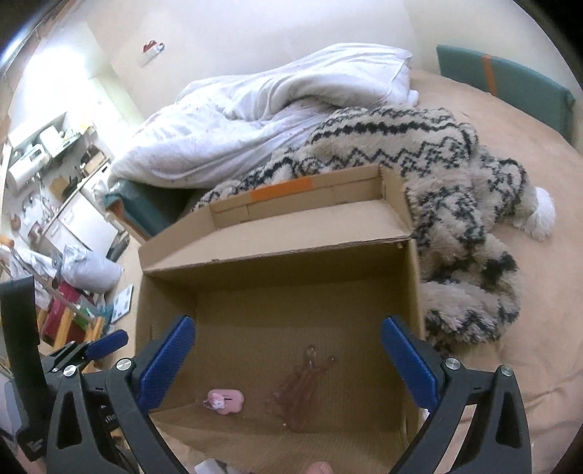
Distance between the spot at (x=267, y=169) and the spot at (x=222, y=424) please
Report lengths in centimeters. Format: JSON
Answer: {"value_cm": 40.6}
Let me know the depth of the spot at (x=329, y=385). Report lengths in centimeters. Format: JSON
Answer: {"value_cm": 20.9}
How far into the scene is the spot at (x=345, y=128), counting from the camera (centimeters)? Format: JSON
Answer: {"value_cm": 33.6}
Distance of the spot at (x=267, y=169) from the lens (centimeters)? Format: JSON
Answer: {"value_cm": 39.0}
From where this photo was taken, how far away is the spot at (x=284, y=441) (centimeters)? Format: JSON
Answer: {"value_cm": 17.1}
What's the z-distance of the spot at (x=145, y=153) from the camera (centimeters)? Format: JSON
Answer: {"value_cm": 40.8}
